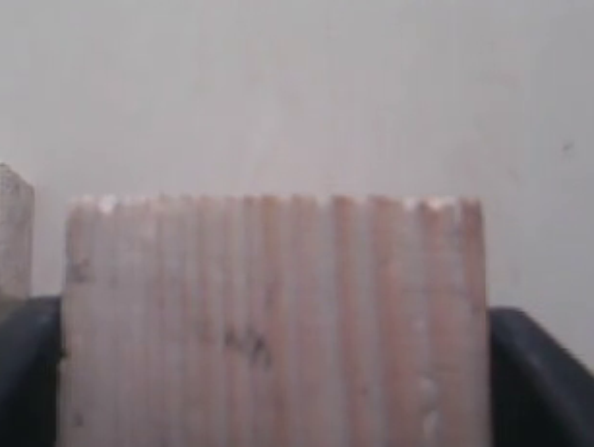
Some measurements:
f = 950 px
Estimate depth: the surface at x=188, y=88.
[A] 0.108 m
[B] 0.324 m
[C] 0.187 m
[B]
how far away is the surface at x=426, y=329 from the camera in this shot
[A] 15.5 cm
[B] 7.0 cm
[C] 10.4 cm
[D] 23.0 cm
[C]
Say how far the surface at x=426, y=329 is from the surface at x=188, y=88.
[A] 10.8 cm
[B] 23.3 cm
[B]
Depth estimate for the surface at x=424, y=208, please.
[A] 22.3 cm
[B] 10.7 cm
[B]
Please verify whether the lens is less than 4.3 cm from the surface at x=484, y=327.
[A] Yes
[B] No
[B]
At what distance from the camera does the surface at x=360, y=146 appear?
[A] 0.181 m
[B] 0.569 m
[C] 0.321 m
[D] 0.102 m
[C]
